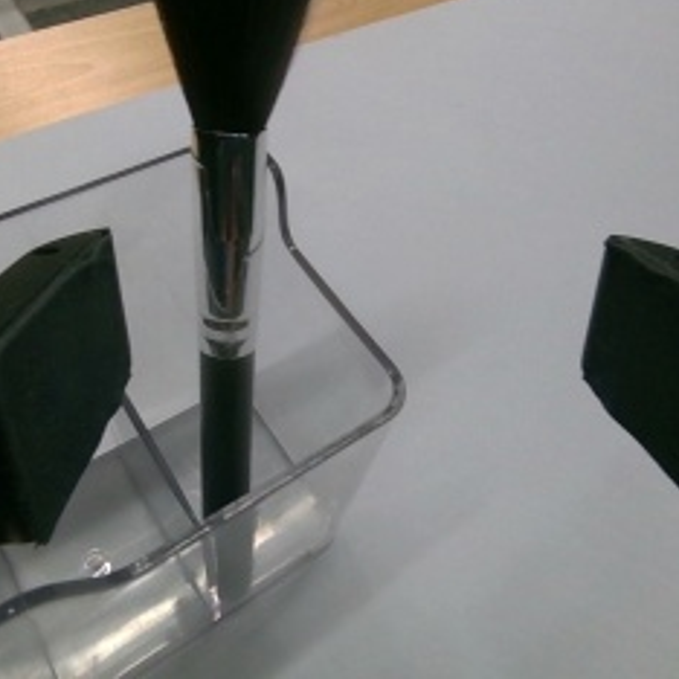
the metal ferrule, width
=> Approximately 1.2 centimetres.
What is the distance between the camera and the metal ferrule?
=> 10.9 centimetres from the camera.
